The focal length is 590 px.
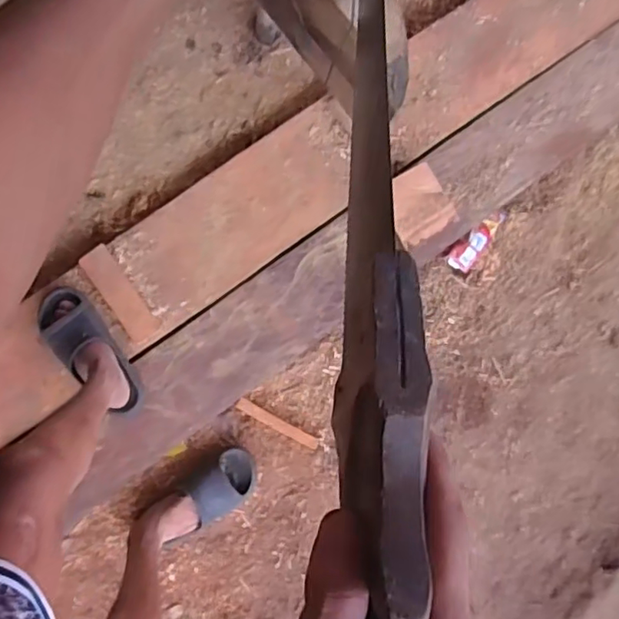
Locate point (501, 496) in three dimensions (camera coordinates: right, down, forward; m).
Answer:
(0.410, 0.400, 1.298)

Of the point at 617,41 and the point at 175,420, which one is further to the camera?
the point at 617,41

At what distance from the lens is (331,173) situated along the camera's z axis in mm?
1254

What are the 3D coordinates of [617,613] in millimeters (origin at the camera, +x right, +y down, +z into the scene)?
(625, 619, 1252)

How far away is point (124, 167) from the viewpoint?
122.6cm

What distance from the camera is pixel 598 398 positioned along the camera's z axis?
1354 mm

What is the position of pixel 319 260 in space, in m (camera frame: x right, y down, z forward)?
(0.018, -0.101, 1.217)

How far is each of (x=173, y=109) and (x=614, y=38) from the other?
3.238 ft

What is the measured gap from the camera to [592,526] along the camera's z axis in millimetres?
1273

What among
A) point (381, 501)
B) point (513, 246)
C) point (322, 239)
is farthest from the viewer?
point (513, 246)

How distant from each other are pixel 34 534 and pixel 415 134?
104.3 cm

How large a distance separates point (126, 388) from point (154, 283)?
8.61 inches

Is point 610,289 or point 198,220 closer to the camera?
point 198,220

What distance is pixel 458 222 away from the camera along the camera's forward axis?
4.037 ft

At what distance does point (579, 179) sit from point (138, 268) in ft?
3.341

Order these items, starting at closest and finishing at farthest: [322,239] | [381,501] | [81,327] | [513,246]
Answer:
1. [381,501]
2. [81,327]
3. [322,239]
4. [513,246]

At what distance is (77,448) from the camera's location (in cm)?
81.9

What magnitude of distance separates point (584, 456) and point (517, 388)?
20.2 centimetres

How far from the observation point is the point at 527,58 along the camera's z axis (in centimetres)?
130.0

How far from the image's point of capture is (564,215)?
54.87 inches

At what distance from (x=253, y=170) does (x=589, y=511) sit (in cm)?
100.1

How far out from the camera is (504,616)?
1.257 meters

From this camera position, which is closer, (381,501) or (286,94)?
(381,501)
